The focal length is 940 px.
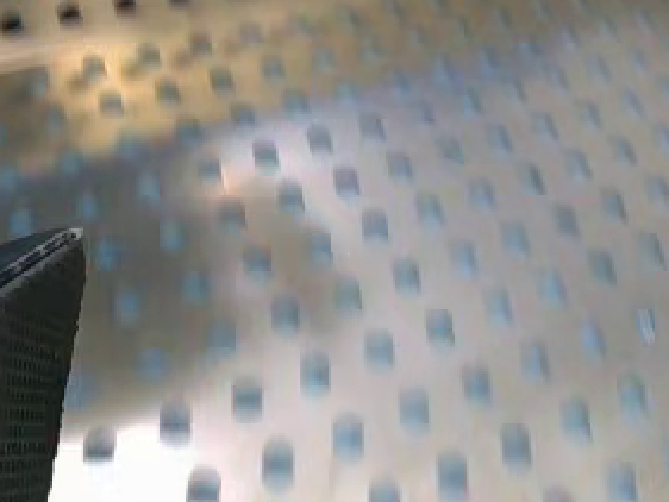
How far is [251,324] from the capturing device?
0.644 feet

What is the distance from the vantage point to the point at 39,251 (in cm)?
8.8

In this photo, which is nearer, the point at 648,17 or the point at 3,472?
the point at 3,472

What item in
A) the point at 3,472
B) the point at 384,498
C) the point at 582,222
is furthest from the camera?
the point at 582,222

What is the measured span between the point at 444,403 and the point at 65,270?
11.5 cm

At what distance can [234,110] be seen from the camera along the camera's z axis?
0.771ft

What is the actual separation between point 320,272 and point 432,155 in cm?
4.9

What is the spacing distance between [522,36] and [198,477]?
16.3cm

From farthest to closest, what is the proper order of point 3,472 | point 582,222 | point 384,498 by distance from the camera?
point 582,222
point 384,498
point 3,472

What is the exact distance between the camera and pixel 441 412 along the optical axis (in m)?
0.19

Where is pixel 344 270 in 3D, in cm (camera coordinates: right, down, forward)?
(0.2, 0.4, 20.9)

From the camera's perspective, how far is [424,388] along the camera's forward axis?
19.3 cm

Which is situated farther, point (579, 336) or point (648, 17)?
point (648, 17)

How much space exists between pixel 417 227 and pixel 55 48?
0.340 feet

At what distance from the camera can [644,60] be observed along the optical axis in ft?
0.90

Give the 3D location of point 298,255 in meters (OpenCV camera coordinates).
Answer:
(-0.008, 0.001, 0.210)

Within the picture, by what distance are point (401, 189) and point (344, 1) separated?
0.07 metres

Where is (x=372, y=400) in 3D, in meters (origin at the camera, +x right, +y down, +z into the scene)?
(0.007, 0.029, 0.189)

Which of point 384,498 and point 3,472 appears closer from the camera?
point 3,472

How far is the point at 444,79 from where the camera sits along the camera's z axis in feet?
0.84

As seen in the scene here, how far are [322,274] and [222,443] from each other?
0.150ft

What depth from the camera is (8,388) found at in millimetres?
78

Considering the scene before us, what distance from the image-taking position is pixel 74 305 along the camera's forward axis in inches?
3.77
